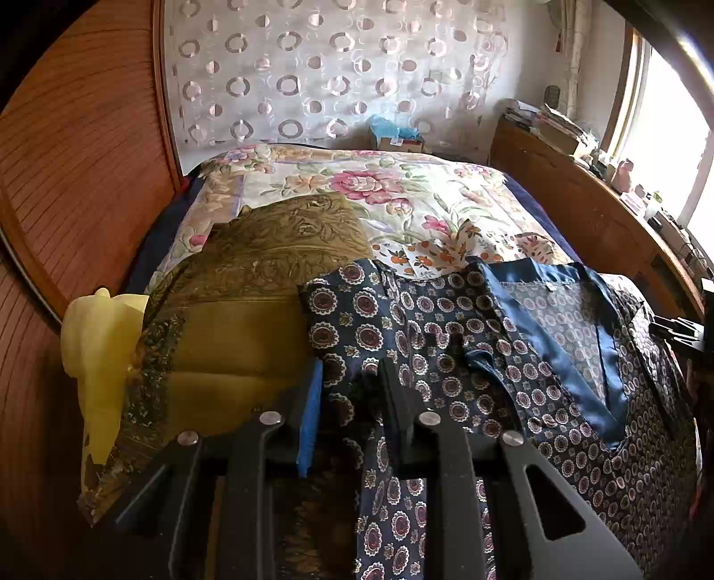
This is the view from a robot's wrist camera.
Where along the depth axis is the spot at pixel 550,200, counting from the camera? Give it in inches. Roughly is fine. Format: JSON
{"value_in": 51}
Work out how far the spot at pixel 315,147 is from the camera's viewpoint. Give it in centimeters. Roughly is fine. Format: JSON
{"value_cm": 110}
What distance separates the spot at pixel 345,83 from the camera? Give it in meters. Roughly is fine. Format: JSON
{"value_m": 1.33}
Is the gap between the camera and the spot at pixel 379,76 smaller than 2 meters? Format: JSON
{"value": true}
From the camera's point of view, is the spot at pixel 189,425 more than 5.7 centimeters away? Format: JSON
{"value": true}
